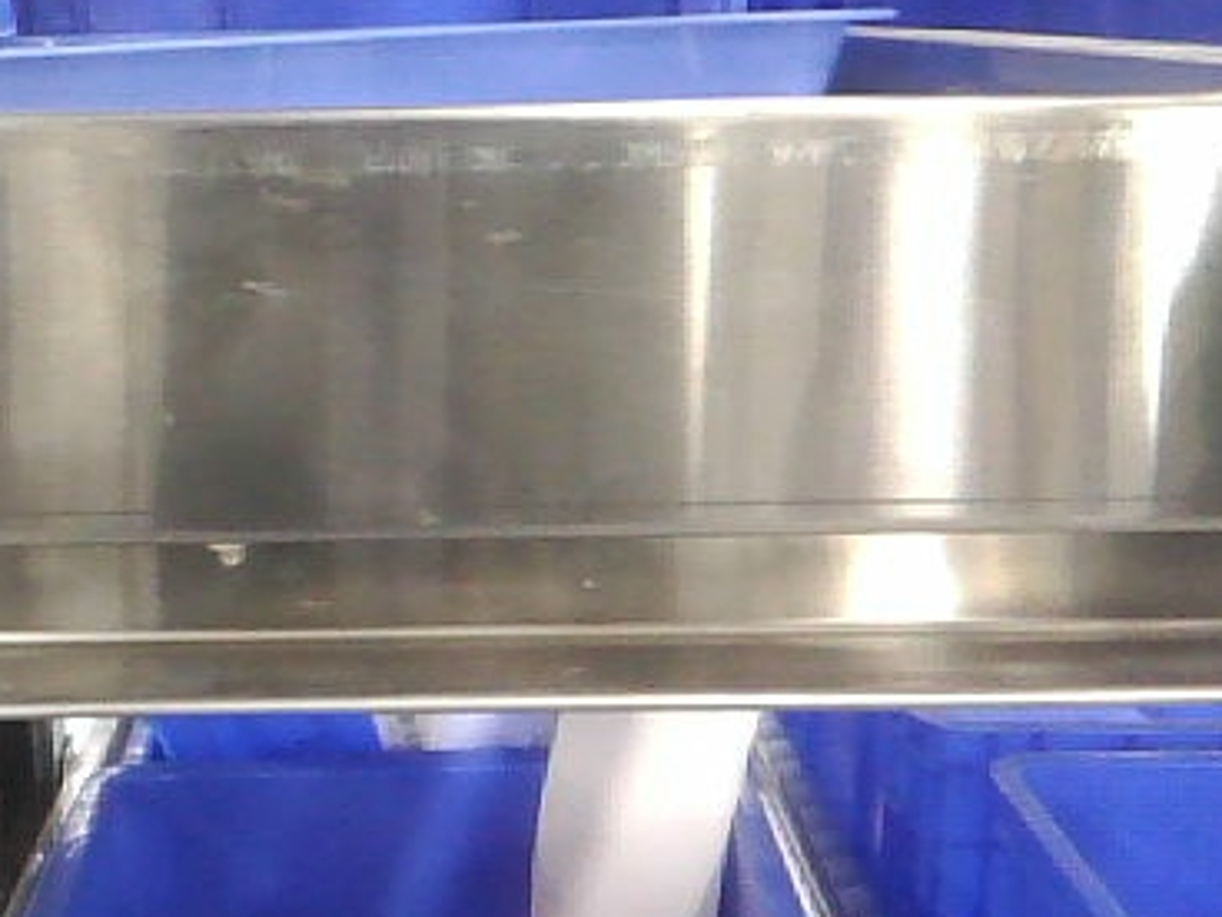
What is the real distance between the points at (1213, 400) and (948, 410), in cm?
4.2
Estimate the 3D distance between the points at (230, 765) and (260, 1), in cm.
40.6
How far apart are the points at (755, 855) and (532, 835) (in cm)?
13.6
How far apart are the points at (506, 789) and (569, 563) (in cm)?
59.6
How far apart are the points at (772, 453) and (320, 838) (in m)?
0.66
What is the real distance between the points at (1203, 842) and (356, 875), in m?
0.47
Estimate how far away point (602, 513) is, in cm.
26.4
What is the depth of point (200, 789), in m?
0.88
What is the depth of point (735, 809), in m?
0.81
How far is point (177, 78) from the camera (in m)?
0.49
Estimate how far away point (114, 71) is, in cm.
49.0
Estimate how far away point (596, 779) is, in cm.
85.5
